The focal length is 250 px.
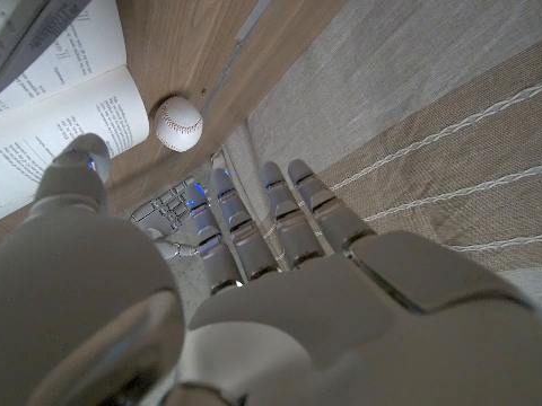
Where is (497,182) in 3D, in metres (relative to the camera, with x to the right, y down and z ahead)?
(0.373, -0.031, 0.483)

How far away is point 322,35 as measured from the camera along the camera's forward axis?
0.559 meters

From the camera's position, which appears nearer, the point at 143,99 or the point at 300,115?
the point at 143,99

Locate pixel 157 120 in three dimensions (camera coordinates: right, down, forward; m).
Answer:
(-0.165, -0.110, 0.347)

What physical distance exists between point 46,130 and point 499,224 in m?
0.675

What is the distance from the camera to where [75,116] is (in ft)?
0.646

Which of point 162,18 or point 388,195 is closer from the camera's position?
point 162,18

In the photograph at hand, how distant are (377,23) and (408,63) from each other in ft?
0.285

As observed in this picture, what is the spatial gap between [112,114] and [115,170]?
306 millimetres

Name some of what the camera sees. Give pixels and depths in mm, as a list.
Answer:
- ball [180,122]: 346 mm

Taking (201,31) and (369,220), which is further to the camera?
(369,220)

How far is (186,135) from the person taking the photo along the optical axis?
0.357 m

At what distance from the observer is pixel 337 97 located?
60.1cm

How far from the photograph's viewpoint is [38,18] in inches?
4.84

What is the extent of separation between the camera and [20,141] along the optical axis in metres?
0.180

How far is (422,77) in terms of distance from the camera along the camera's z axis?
0.484 m

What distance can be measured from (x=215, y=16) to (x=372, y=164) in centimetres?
46.5

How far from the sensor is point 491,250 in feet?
1.760
